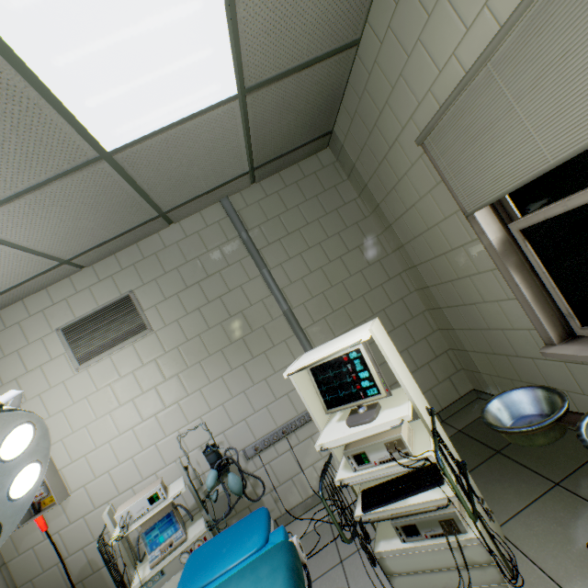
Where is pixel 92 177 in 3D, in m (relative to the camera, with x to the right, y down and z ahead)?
(-1.39, -0.80, 2.03)

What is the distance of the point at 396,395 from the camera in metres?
1.69

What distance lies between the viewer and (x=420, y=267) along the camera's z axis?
2.99 meters

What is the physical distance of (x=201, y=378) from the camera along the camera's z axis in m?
3.05

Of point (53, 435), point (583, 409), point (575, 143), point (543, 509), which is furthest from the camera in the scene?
point (53, 435)

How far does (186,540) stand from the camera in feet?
7.43

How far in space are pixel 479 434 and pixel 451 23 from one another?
307 cm

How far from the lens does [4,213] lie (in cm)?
192

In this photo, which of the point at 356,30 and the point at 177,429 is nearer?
the point at 356,30

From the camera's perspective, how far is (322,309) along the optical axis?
3.23m

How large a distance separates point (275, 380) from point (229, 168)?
2169mm

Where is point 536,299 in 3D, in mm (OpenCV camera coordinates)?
(1630, 40, 1979)

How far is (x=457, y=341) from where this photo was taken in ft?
10.1

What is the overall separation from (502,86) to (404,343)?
2.39 m

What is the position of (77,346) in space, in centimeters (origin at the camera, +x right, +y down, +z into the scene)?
(-220, 54, 299)

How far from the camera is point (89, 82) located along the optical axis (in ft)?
4.81

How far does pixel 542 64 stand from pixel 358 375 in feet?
5.39

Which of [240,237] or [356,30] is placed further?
[240,237]

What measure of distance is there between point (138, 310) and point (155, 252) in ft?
2.10

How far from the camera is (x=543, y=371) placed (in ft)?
7.23

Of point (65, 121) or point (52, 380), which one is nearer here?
point (65, 121)

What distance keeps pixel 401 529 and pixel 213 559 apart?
3.24 feet

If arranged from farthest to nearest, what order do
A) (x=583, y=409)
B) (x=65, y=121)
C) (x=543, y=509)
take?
1. (x=583, y=409)
2. (x=543, y=509)
3. (x=65, y=121)
